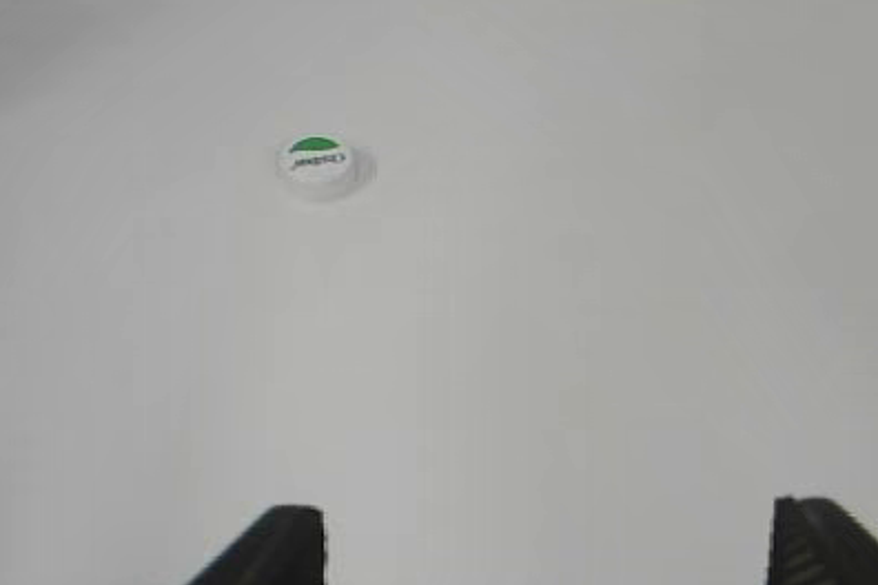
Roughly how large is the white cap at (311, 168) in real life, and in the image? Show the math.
Physical size ≈ 3.5 cm
Edge pixels: (278, 168), (358, 168)
Size in pixels = 358 - 278 = 80 px
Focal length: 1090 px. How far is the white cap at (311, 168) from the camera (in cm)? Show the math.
Distance = focal length · physical size / size in pixels = 1090 · 3.5 / 80 = 47.7 cm
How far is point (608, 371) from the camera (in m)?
0.448
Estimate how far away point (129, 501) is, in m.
0.392
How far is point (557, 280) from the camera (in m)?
0.478
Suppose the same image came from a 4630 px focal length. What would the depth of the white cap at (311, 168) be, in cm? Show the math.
Distance = focal length · physical size / size in pixels = 4630 · 3.5 / 80 = 202.6 cm
